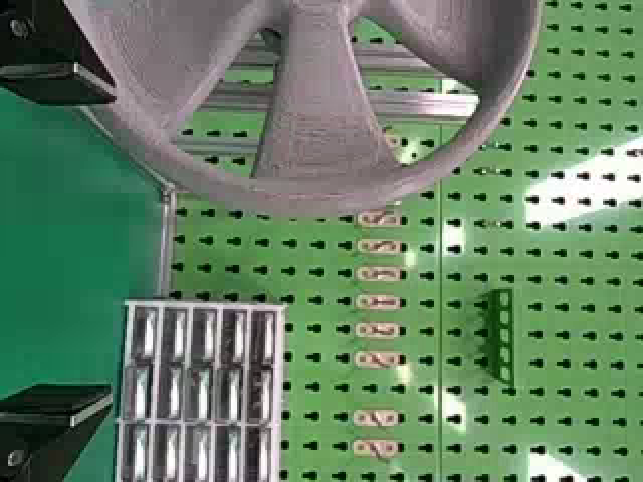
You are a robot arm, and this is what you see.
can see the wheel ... Y
